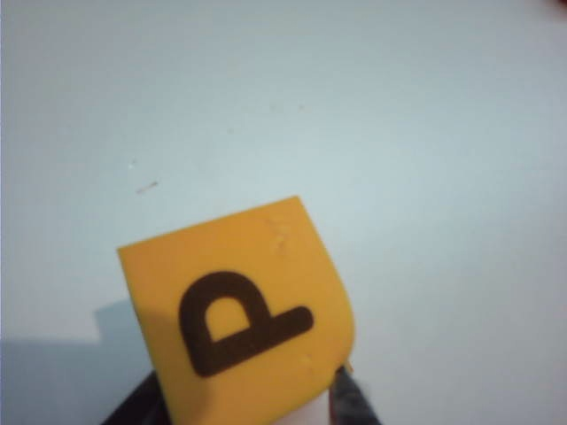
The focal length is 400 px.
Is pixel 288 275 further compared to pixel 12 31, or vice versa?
pixel 12 31

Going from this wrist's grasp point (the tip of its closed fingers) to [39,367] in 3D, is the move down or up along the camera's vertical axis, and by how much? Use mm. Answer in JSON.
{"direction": "down", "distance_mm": 35}

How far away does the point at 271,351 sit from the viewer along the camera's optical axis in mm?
95

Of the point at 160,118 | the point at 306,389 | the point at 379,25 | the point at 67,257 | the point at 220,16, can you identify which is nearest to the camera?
the point at 306,389

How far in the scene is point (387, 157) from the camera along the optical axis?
0.311 meters

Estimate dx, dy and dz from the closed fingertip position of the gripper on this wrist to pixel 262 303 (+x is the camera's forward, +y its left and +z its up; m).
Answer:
(0.004, -0.002, 0.016)

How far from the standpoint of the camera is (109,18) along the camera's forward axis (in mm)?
304

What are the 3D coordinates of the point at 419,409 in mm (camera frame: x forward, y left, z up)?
(227, -72, -110)

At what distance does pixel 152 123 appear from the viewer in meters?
0.269

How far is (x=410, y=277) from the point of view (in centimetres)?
26.5

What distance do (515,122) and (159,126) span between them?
1.034 feet

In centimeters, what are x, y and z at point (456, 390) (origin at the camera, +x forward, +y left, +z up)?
(23.8, -9.7, -10.4)

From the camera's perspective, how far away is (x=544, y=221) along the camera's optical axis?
322mm

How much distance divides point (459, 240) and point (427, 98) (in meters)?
0.139

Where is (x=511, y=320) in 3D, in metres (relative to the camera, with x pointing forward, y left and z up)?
(0.269, -0.147, -0.072)

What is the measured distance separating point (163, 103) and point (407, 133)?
190mm

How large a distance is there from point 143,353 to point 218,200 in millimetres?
98

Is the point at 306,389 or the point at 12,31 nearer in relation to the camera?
the point at 306,389

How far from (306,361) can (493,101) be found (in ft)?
1.217

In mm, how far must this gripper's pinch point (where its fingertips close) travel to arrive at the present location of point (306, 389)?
13

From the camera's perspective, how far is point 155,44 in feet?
0.994

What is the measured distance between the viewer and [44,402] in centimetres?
18.4

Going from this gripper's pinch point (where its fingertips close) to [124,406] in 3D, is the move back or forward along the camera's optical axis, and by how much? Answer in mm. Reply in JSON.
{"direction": "back", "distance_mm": 18}

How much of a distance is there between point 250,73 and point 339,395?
0.277 metres

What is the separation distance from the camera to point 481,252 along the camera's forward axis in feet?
0.953

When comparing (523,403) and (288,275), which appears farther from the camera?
(523,403)

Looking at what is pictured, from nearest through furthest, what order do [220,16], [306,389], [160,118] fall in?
[306,389]
[160,118]
[220,16]
